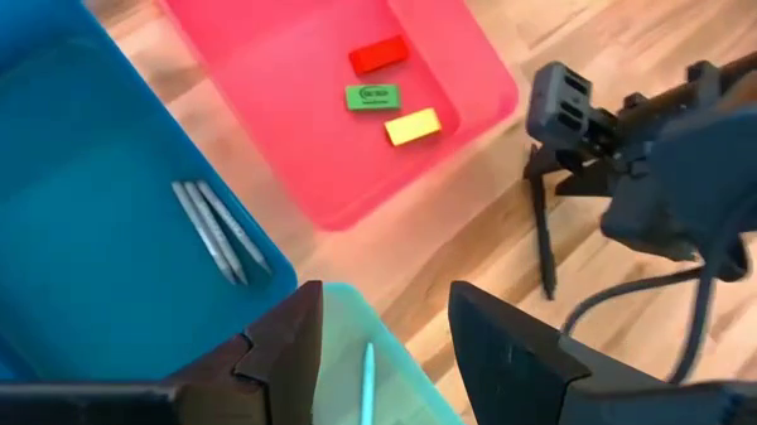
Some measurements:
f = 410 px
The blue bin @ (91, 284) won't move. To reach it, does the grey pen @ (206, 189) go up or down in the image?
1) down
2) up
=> 1)
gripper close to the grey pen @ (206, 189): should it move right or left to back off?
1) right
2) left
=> 1)
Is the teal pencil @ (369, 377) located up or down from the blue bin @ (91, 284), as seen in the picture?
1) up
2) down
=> 2)
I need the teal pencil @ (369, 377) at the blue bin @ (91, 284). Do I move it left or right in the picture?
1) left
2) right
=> 1)
